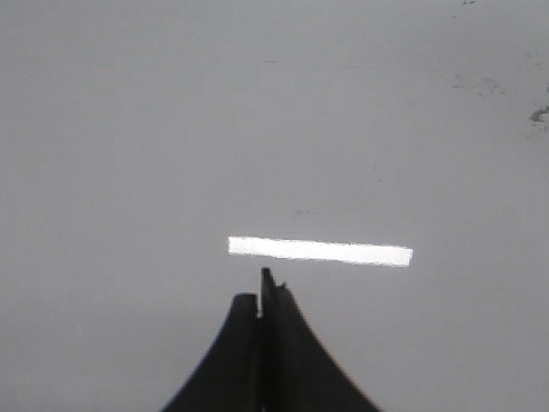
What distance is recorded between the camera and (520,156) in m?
0.348

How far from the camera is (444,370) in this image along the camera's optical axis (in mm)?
329

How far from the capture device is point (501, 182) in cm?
34.6

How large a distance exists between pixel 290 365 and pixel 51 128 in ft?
1.043

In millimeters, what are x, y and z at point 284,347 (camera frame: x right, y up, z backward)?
(2, -23, -89)

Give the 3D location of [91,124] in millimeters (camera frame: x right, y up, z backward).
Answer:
(-120, 53, -356)

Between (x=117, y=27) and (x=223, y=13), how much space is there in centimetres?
7.2

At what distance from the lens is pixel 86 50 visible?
1.195ft

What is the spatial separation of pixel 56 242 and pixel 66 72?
0.114 meters

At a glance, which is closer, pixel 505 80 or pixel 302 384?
pixel 302 384

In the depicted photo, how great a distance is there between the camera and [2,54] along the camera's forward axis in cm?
36.4

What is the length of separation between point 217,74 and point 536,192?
0.213 m

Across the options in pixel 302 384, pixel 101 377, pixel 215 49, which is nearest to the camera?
pixel 302 384

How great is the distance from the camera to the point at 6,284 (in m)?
0.339

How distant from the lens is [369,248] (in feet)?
1.118

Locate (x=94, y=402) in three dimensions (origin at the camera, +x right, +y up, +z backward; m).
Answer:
(-0.106, -0.116, -0.328)

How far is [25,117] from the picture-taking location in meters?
0.357

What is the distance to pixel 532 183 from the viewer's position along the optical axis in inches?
13.61

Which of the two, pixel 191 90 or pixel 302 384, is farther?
pixel 191 90

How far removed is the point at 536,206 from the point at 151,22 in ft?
0.895

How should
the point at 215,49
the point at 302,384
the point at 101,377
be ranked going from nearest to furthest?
the point at 302,384, the point at 101,377, the point at 215,49

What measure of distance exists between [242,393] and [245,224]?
26.8 centimetres
